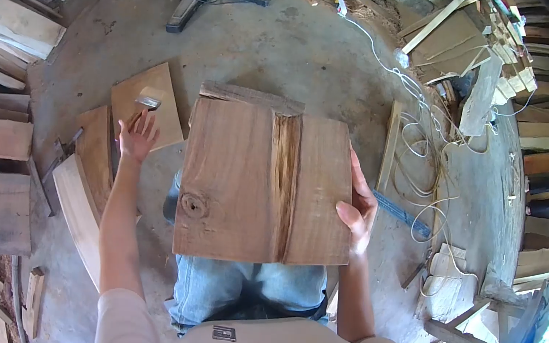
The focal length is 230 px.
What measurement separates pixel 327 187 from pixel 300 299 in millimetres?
220

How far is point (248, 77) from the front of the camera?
75.4cm

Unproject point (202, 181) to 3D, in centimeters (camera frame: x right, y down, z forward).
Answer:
(-7.5, 1.0, 22.4)

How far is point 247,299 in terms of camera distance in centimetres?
38.9

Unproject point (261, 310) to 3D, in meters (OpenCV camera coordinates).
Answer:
(-0.019, 0.265, 0.370)

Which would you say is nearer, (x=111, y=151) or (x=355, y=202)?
(x=355, y=202)

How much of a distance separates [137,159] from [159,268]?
0.41 m

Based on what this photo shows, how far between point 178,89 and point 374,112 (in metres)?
0.76

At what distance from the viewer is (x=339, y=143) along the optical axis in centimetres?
27.2

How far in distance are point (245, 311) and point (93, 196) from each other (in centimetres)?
58.0

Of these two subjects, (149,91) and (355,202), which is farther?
(149,91)

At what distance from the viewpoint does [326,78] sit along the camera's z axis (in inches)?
32.29

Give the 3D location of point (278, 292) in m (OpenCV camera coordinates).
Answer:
(0.011, 0.205, 0.345)

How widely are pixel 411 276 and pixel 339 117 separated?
0.75m

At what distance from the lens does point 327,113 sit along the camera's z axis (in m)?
0.80

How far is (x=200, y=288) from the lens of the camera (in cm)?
29.3

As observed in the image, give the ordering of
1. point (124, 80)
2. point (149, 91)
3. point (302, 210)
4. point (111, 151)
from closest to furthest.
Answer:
point (302, 210) → point (149, 91) → point (111, 151) → point (124, 80)

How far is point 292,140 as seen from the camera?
26.5cm

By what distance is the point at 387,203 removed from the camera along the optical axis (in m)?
0.78

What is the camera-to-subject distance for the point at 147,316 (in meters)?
0.19

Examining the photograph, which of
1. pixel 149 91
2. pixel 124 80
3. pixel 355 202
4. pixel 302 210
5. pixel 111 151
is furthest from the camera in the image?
pixel 124 80

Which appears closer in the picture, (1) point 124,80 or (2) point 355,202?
(2) point 355,202

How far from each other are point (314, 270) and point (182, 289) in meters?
0.23
